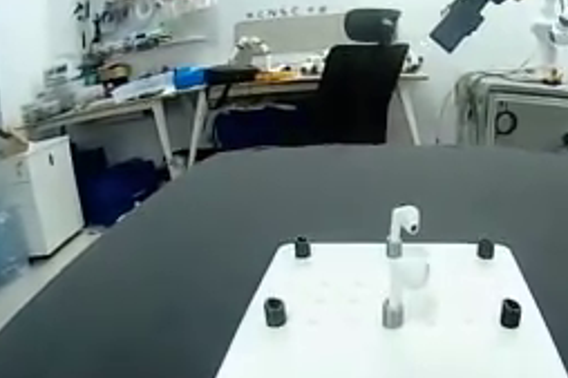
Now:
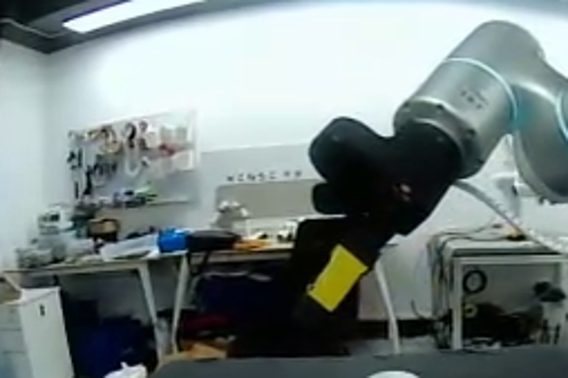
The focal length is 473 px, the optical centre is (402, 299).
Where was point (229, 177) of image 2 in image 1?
[248, 14]
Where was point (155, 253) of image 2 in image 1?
[170, 91]
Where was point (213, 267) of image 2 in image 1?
[233, 101]
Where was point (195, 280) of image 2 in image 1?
[213, 116]
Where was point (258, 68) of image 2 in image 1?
out of view
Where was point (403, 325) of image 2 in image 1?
hidden
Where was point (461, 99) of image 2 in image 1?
out of view
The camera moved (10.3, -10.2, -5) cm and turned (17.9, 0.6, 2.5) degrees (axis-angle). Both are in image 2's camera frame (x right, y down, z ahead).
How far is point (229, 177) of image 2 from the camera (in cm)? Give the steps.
In image 1: (248, 14)
Lens distortion: too large to triangulate
Depth: about 300.9 cm
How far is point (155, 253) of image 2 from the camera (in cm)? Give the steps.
In image 1: (170, 91)
Lens distortion: too large to triangulate
Depth: about 256.3 cm
